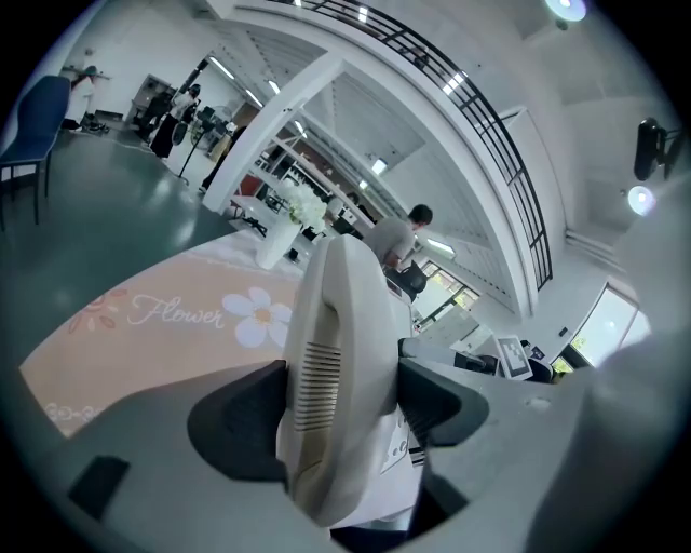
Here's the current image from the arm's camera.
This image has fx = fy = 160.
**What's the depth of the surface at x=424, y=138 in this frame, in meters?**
It's 1.397 m away.

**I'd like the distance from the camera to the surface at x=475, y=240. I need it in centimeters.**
About 242.3 cm.

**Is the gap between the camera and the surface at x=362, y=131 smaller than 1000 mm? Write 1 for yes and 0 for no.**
0

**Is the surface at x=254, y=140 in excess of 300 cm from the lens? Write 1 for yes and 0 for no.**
0

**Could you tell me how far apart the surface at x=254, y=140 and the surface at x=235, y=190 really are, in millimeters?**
Approximately 632 mm.

